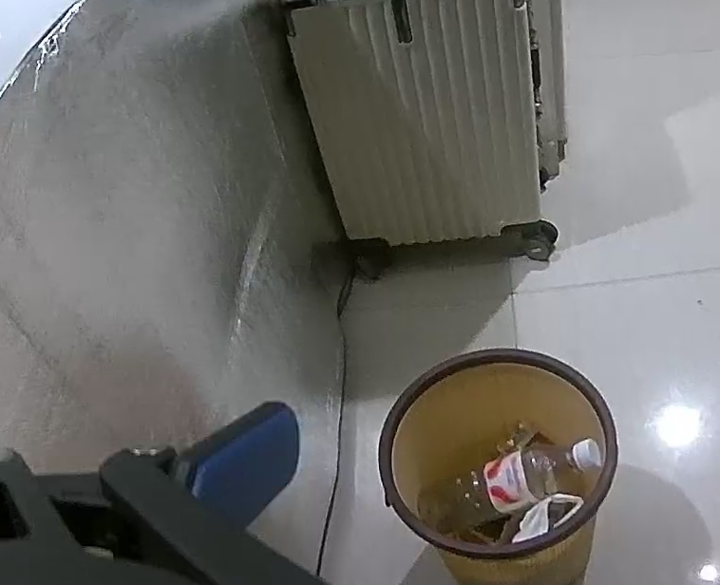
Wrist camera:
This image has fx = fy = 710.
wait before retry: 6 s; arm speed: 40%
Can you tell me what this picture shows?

A gripper with a blue-tipped finger is seen above a shiny tiled floor, near a pale ridged suitcase and a round bin holding a plastic bottle and other rubbish.

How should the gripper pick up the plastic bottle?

Gently around its body, without crushing it

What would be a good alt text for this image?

A bin with a discarded bottle stands on a tiled floor near a suitcase.

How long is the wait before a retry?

6 seconds

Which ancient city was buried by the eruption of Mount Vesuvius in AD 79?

Pompeii

whats closer to the camera the spot at x=332, y=197 or the white suitcase at x=420, y=87
Tell me briefly.

The nearer one is the white suitcase at x=420, y=87.

